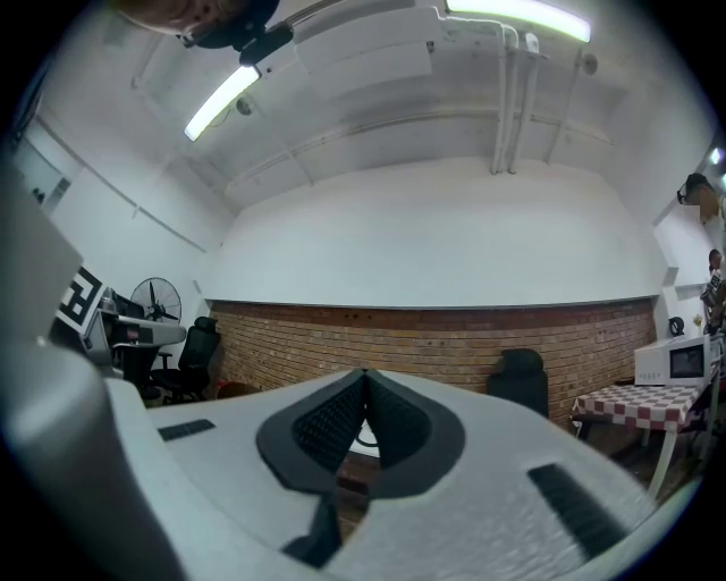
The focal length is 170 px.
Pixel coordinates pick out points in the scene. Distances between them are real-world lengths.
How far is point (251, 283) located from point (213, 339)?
2.550 feet

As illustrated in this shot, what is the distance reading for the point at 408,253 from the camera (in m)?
1.22

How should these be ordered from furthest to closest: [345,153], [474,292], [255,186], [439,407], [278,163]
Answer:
[255,186]
[278,163]
[345,153]
[474,292]
[439,407]

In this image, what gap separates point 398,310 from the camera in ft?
4.04

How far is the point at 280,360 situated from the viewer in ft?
4.52

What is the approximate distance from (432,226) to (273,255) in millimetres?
1619

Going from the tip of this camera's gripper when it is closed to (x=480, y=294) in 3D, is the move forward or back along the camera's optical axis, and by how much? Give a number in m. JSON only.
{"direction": "forward", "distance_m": 0.844}

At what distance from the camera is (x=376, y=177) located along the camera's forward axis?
5.590ft

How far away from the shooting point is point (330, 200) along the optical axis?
1790 mm

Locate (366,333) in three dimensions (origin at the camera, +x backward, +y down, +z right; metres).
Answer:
(-1.241, 0.349, 0.019)

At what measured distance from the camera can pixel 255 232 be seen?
2.11 m

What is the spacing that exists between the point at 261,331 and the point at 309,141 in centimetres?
222.9

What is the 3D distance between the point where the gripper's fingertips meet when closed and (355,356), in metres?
1.19

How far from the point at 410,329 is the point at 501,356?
642 mm

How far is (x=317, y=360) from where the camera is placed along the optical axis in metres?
1.27

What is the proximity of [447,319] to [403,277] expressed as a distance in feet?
1.39

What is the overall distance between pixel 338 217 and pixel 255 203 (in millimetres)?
1996

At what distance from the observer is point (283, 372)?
1319 mm

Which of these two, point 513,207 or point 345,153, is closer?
point 513,207

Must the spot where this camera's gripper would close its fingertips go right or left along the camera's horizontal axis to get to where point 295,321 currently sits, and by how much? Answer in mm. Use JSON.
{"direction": "left", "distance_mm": 625}

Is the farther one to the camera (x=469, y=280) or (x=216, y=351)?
(x=216, y=351)

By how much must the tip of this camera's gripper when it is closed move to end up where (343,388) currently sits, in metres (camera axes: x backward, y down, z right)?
(0.023, 0.002, -0.004)

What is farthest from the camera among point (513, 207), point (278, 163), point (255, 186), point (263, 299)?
point (255, 186)

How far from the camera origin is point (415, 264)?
1173 millimetres

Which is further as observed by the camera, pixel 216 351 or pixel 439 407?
pixel 216 351

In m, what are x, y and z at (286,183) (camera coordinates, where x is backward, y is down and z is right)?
(-2.119, -1.485, -1.124)

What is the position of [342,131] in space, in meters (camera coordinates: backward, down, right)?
(-1.463, -1.679, -0.242)
